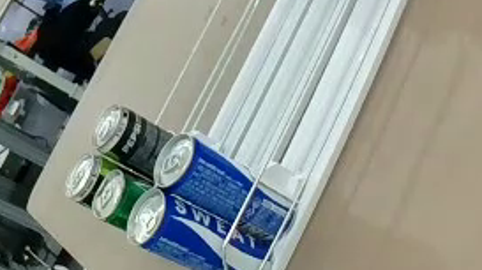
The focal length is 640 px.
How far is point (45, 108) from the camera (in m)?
3.89
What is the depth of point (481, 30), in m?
0.52
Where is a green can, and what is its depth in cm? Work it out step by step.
Position in the image: (119, 191)
Opposite edges: (107, 222), (131, 175)
Apparent size = sqrt((131 - 107)^2 + (222 - 175)^2) = 53 px
Real size: about 5.0 cm
Depth = focal length * real size / apparent size = 640 * 5.0 / 53 = 60.4 cm
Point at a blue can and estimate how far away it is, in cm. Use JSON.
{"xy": [193, 170], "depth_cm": 53.2}
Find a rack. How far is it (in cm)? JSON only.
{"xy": [279, 99], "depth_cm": 70.2}
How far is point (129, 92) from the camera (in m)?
1.04
